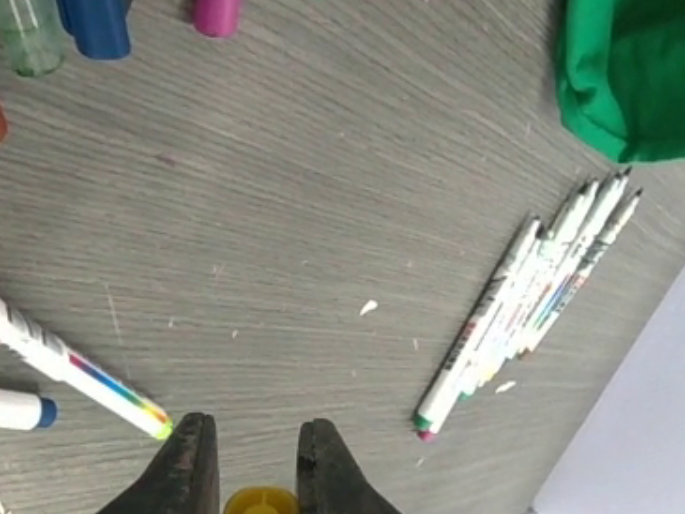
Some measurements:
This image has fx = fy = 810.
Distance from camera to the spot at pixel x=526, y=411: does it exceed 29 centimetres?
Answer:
Yes
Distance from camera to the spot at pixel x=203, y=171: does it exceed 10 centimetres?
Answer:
Yes
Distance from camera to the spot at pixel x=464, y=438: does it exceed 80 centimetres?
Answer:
No
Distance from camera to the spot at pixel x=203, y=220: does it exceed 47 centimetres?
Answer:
No
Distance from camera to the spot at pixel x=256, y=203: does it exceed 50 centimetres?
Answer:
No
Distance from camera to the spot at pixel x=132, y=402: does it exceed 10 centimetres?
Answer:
Yes
